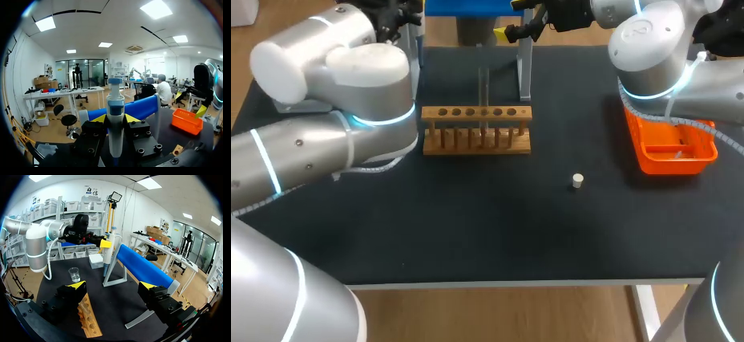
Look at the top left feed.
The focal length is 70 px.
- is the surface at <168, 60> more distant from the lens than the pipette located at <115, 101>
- Yep.
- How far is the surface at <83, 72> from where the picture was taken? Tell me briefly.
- About 5.20 m from the camera.
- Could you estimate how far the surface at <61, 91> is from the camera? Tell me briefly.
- Depth: 1.33 m.
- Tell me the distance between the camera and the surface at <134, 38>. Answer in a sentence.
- I'd say 2.55 m.
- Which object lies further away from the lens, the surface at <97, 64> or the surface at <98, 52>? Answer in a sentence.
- The surface at <97, 64> is the more distant one.
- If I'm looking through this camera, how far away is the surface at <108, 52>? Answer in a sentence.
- It's 4.74 m away.
